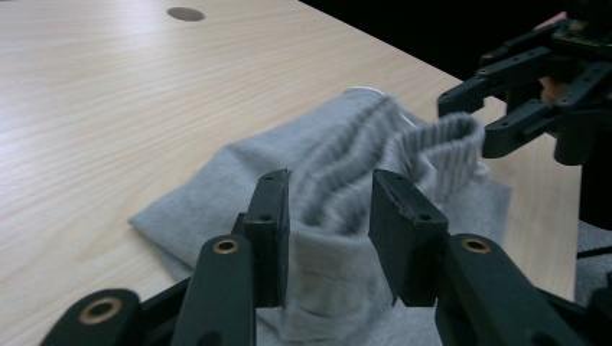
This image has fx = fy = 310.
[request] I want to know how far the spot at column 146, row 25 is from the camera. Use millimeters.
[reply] 385 mm
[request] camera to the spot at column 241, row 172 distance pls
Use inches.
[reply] 9 in
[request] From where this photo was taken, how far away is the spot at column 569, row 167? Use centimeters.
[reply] 38 cm
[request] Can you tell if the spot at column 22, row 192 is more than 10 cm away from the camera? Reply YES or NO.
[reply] YES
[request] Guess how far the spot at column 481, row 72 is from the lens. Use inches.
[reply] 9 in
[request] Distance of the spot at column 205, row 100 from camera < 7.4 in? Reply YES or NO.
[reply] NO
